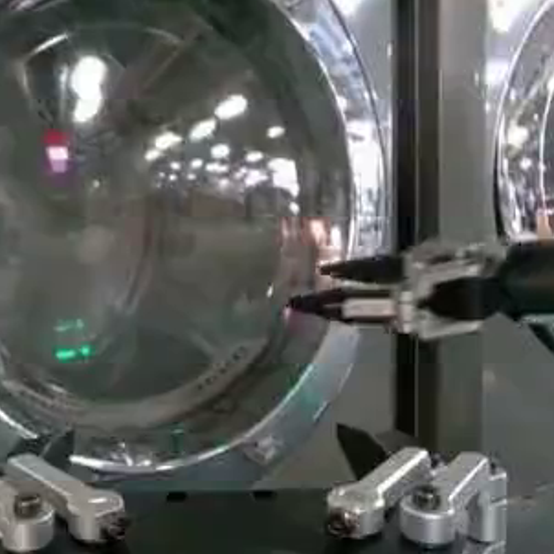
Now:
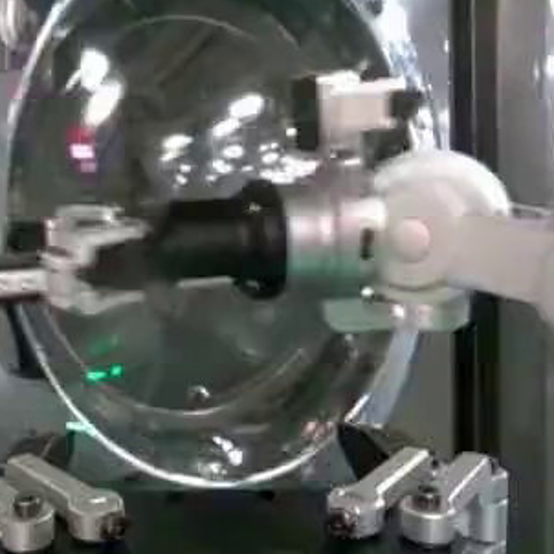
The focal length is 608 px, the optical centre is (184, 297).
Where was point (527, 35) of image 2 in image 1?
[467, 43]
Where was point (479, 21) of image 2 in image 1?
[423, 27]
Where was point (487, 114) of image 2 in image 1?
[429, 119]
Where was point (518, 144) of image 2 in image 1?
[458, 148]
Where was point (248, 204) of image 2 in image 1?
moved
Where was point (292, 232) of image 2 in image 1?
moved
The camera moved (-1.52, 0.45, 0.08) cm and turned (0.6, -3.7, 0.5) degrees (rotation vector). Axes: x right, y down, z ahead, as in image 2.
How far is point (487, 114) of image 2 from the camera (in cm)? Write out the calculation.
In image 1: (429, 119)
Lens distortion: small
Without the rotation = (429, 119) rotated by (-0.6, 3.7, -0.5) degrees = (473, 119)
Disparity in x = 473 - 487 = -14 px
Pixels from centre = 473 - 184 = 289 px
Depth = (focal length × move right - pixels from centre × move ahead) / disparity = (608 × (-1.52) - 289 × 0.08) / (-14) = (-924.16 - 23.12) / (-14) = -947.28 / (-14) = 67.7 cm
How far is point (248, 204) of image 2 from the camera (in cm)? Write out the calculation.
In image 1: it moved, so can't triangulate
Depth by eye ≈ 35.7 cm
